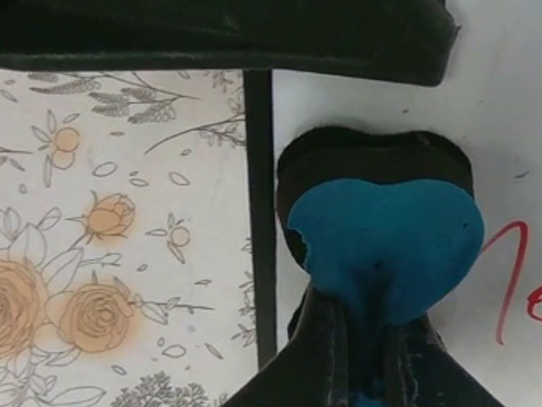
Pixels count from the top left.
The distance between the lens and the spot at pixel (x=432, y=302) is 11.5 cm.
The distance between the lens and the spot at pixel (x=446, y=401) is 8.2 cm.
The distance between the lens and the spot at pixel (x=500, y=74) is 11.6 cm.
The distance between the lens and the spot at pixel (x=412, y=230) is 11.5 cm.
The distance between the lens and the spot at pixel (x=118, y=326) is 27.0 cm.
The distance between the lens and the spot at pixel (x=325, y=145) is 12.8 cm.
